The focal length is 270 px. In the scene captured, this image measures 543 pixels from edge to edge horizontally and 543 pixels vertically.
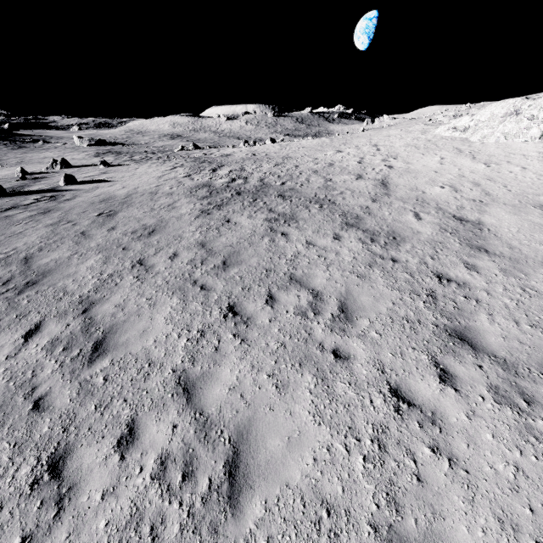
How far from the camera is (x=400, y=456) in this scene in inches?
164

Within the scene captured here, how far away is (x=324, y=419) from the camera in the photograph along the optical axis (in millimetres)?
4668

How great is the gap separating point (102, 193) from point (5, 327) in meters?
12.0

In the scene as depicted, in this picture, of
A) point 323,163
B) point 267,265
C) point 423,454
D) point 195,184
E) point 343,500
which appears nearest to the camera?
point 343,500

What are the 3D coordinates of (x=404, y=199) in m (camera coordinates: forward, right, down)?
(12.47, 6.10, -3.29)

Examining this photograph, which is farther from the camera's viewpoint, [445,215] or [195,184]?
[195,184]

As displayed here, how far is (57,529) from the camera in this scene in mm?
3664

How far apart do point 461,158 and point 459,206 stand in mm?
7655

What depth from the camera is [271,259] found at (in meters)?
9.02

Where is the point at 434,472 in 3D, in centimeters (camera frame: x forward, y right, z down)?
(398, 239, 294)

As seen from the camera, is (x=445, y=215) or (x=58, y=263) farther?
(x=445, y=215)

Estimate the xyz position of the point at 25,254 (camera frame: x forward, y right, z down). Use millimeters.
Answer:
(9617, -8701, -616)

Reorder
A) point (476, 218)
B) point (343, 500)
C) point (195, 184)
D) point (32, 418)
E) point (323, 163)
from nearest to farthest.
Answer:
point (343, 500), point (32, 418), point (476, 218), point (195, 184), point (323, 163)

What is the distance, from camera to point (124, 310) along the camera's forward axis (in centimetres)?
709

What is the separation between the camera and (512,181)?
12359 millimetres

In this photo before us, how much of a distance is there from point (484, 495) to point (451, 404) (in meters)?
1.30

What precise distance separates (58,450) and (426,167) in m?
19.5

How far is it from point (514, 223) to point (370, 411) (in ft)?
30.4

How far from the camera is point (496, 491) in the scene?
3.76 m

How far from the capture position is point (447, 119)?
24.3 m

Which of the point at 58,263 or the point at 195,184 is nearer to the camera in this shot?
the point at 58,263

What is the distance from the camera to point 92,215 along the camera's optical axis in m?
12.9

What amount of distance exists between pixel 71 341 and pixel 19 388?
1198mm
